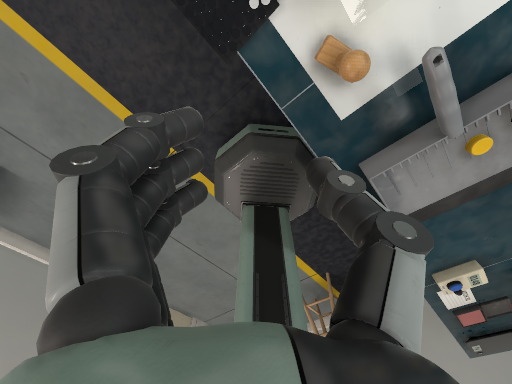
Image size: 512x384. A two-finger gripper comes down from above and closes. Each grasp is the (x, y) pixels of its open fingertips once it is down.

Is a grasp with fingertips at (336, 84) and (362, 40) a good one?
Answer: Yes

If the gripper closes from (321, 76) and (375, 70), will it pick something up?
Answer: Yes

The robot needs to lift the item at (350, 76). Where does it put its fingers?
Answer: [[336, 87], [363, 37]]

